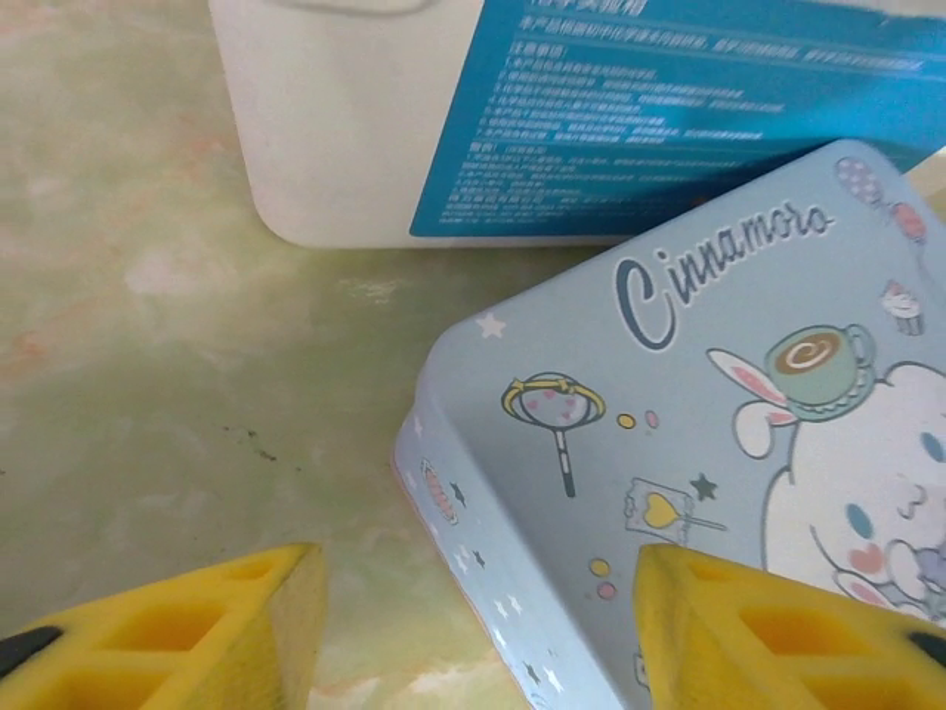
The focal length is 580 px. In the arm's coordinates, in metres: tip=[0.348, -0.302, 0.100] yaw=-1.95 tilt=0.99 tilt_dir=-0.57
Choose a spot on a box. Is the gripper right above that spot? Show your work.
Box: pixel (370, 133)
Spot straight below the gripper: (398, 578)
Gap right in the image ≈ -0.026 m
Gap up in the image ≈ 0.100 m
Image right, in the arm's axes = (cos(yaw), sin(yaw)) = (cos(-1.95), sin(-1.95)) = (-0.370, -0.929)
Image up, in the arm's axes = (-sin(yaw), cos(yaw)) = (0.929, -0.370)
Move = gap right * image right + gap up * image up = -0.026 * (-0.370, -0.929) + 0.100 * (0.929, -0.370) = (0.103, -0.013) m
Goal = tip + move = (0.348, -0.302) + (0.103, -0.013) = (0.451, -0.315) m
Distance to move = sqrt(0.103^2 + (-0.013)^2) = 0.104 m
Lined up (within 0.02 m)? 0.104 >= 0.02, so no
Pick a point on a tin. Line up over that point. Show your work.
Tin: pixel (710, 444)
Spot straight below the gripper: (398, 578)
Gap right in the image ≈ 0.055 m
Gap up in the image ≈ 0.024 m
Image right, in the arm's axes = (cos(yaw), sin(yaw)) = (cos(-1.95), sin(-1.95)) = (-0.370, -0.929)
Image up, in the arm's axes = (-sin(yaw), cos(yaw)) = (0.929, -0.370)
Move = gap right * image right + gap up * image up = 0.055 * (-0.370, -0.929) + 0.024 * (0.929, -0.370) = (0.002, -0.060) m
Goal = tip + move = (0.348, -0.302) + (0.002, -0.060) = (0.350, -0.362) m
Distance to move = sqrt(0.002^2 + (-0.060)^2) = 0.060 m
Lined up to begin with (within 0.02 m)? 0.060 >= 0.02, so no
